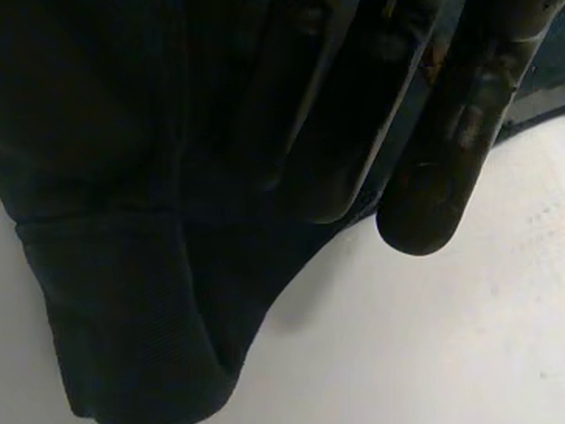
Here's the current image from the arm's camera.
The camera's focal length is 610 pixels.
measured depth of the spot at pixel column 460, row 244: 18.9 cm
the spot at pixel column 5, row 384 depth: 11.1 cm
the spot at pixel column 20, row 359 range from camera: 11.3 cm
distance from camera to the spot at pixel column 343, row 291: 16.0 cm
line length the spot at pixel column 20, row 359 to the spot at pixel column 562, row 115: 21.4 cm
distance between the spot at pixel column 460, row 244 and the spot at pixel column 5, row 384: 13.4 cm
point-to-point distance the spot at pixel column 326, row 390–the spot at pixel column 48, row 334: 6.7 cm
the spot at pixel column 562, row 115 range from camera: 24.4 cm
